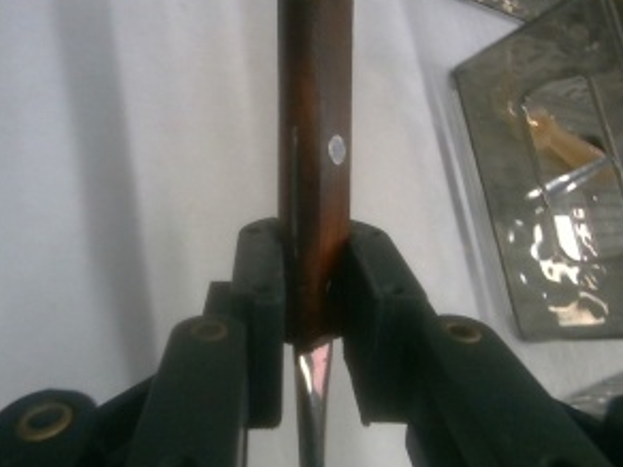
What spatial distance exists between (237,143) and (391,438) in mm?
121

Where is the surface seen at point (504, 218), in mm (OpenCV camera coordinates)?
(94, -7, 238)

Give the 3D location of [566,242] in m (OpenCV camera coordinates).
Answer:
(0.112, 0.004, 0.216)

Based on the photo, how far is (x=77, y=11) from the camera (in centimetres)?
13.6

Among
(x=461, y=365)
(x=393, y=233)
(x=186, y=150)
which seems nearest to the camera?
(x=461, y=365)

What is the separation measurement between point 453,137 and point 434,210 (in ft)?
0.159

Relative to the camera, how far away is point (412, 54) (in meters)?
0.243

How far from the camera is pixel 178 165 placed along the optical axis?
0.145 metres

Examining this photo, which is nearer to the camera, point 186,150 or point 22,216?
point 22,216

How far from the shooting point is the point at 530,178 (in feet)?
0.744

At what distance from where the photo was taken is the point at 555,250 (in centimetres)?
21.9

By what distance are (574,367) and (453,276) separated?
0.105m

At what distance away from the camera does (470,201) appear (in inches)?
9.53

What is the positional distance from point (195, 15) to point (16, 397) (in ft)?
0.442

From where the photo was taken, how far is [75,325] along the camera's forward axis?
0.117m

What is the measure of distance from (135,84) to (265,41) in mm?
62

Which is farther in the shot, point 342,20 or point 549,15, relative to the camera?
point 549,15

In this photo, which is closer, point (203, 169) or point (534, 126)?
point (203, 169)

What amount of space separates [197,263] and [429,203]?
12.2 cm

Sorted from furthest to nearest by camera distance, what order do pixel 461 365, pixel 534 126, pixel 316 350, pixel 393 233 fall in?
pixel 534 126
pixel 393 233
pixel 316 350
pixel 461 365

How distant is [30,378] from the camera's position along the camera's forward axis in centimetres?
10.8

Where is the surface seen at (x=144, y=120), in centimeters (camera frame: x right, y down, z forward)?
(-5.3, -3.6, 14.2)

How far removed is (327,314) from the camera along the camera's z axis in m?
0.088
